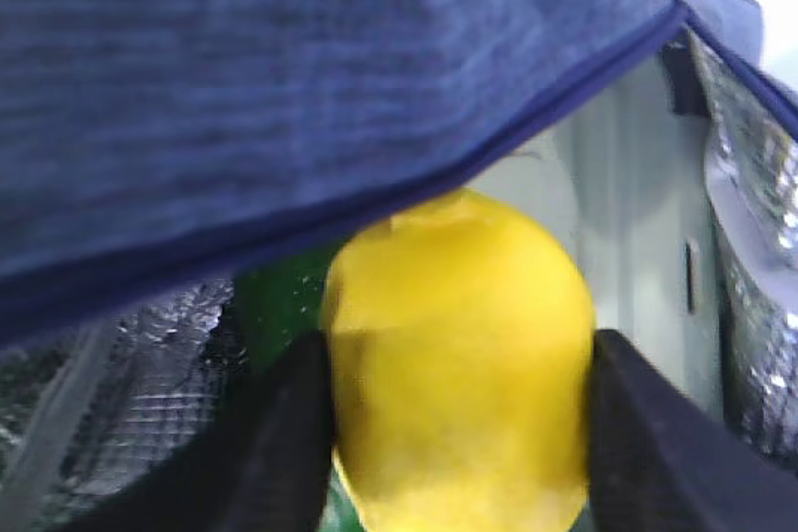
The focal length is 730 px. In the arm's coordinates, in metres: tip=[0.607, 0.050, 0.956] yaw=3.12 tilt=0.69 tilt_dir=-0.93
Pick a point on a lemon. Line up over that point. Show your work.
Lemon: pixel (458, 382)
Where the gripper would land: (457, 381)
Offset right in the picture ≈ 0.008 m
Offset up in the picture ≈ 0.001 m
Picture right, in the arm's axes = (cos(yaw), sin(yaw)) = (cos(3.12), sin(3.12)) = (-1.000, 0.022)
Picture up, in the arm's axes = (-sin(yaw), cos(yaw)) = (-0.022, -1.000)
Move = offset right · picture right + offset up · picture up = 0.008 · (-1.000, 0.022) + 0.001 · (-0.022, -1.000) = (-0.008, -0.001) m
Target = tip + move = (0.607, 0.050) + (-0.008, -0.001) = (0.599, 0.049) m
Distance to move = √((-0.008)² + (-0.001)²) = 0.008 m
Lined up already (within 0.02 m)? 0.008 < 0.02, so yes
